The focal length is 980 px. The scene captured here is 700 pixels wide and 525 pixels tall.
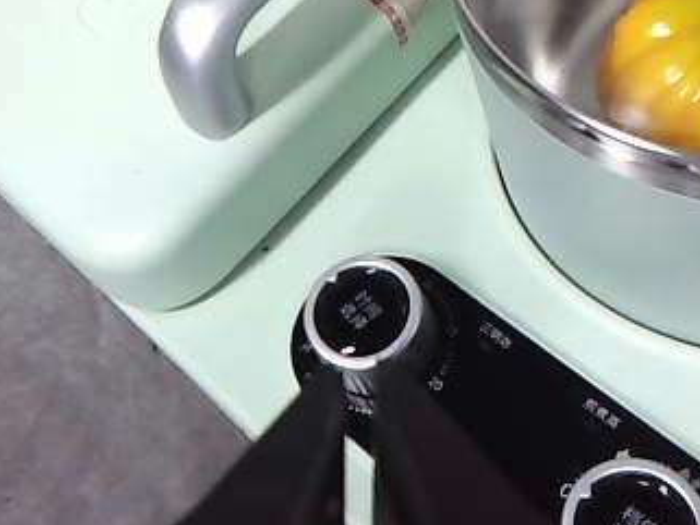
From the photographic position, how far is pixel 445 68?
1.041 ft

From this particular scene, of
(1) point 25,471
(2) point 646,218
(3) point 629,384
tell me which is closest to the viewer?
(2) point 646,218

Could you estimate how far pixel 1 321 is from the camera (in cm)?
38.6

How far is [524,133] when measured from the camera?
219 mm

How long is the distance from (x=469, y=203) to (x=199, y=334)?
0.09 metres

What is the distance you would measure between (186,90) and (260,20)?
0.04 metres

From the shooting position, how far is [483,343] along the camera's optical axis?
0.894ft

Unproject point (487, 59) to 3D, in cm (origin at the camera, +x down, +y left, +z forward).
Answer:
(-4.4, -3.0, 21.1)

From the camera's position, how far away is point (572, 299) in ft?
0.90

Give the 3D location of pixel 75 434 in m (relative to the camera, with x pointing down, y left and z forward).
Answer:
(0.060, 0.097, 0.356)

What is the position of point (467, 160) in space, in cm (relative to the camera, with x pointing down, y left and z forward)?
(-3.2, -3.6, 30.1)

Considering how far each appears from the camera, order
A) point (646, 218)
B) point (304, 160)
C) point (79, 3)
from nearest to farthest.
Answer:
point (646, 218) < point (304, 160) < point (79, 3)

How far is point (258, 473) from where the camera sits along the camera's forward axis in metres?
0.10

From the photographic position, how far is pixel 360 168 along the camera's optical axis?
1.012 feet

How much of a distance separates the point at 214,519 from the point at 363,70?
223mm

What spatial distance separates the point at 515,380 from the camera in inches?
10.46

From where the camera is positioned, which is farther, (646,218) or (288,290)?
(288,290)

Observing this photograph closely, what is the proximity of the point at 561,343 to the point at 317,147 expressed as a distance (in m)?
0.09

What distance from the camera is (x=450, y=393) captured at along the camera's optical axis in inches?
10.57

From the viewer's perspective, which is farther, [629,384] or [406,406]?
[629,384]

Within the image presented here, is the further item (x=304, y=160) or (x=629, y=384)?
(x=304, y=160)

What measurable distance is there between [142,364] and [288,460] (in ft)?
0.90
